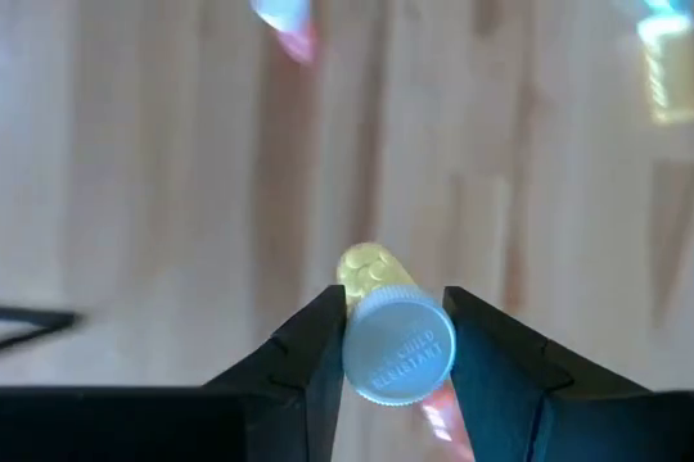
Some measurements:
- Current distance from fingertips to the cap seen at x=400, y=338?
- roughly 2.3 cm
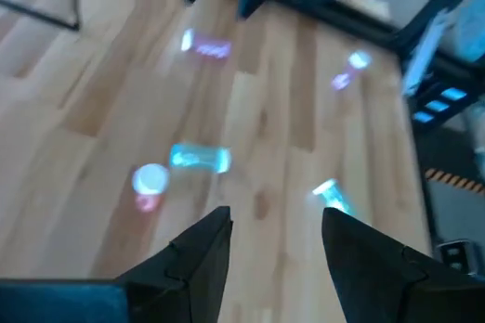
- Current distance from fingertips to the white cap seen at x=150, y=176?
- roughly 18.4 cm
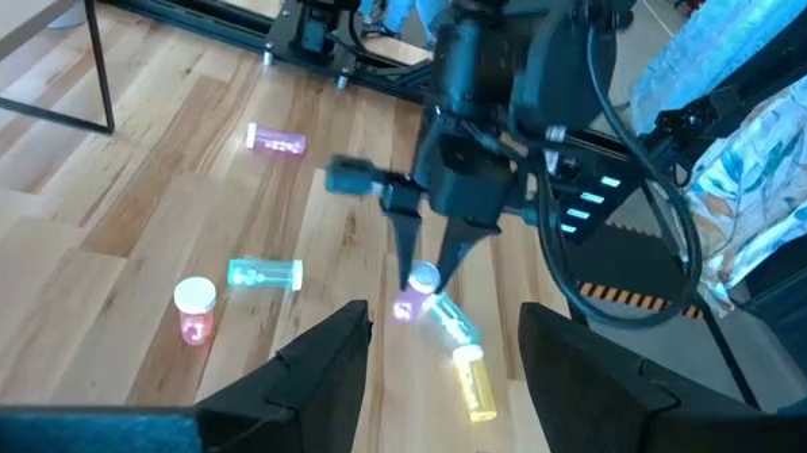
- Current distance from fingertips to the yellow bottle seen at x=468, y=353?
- roughly 32.0 cm
